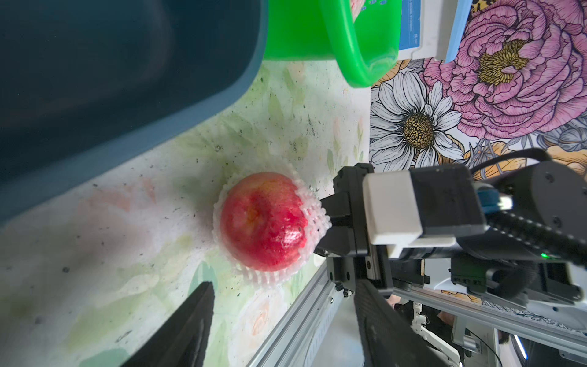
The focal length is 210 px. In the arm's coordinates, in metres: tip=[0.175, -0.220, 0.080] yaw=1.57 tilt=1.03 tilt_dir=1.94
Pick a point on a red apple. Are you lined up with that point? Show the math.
Red apple: pixel (263, 222)
Where the gripper would land if lowered straight down: (190, 248)
Offset right in the picture ≈ 0.017 m
Offset up in the picture ≈ 0.021 m
Picture right, in the arm's axes = (cos(yaw), sin(yaw)) = (cos(1.57), sin(1.57)) = (0.001, 1.000)
Picture up, in the arm's axes = (-sin(yaw), cos(yaw)) = (-1.000, 0.001)
Move = offset right * picture right + offset up * picture up = 0.017 * (0.001, 1.000) + 0.021 * (-1.000, 0.001) = (-0.021, 0.017) m
Goal = tip + move = (0.175, -0.220) + (-0.021, 0.017) = (0.154, -0.203) m
Length of the move = sqrt((-0.021)^2 + 0.017^2) = 0.027 m
Lined up (within 0.02 m)? 0.027 >= 0.02, so no
